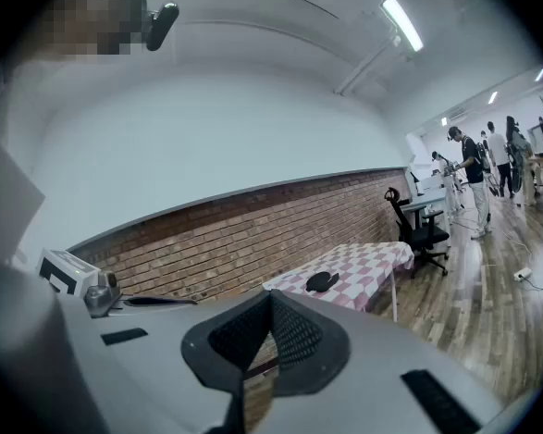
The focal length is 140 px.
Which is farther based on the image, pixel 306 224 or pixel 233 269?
pixel 306 224

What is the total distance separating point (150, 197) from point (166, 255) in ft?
1.266

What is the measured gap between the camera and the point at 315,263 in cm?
102.2

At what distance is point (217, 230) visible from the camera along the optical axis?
93.0 centimetres

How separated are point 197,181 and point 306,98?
156.2cm

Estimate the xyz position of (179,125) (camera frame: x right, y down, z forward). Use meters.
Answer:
(-0.668, -0.673, 0.820)

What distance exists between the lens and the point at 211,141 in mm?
887

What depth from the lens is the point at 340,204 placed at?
136.0cm

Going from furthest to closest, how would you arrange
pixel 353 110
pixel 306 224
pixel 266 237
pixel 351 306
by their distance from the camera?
pixel 353 110
pixel 306 224
pixel 266 237
pixel 351 306

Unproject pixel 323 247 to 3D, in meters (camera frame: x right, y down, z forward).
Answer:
(0.463, 0.272, 1.184)

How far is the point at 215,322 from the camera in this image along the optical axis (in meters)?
0.059

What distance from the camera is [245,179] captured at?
3.037ft

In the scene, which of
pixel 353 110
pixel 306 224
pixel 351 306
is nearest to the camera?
pixel 351 306

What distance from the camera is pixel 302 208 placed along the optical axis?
1.191 m

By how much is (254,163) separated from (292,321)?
3.320ft

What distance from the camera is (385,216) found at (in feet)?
5.413

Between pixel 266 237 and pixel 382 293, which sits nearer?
pixel 266 237

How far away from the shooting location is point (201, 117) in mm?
884

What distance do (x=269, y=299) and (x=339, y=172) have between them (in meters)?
1.454

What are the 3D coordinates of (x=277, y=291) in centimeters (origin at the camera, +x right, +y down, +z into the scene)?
(0.4, 5.7, 9.9)

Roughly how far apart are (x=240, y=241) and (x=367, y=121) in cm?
266.2

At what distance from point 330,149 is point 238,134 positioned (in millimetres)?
905
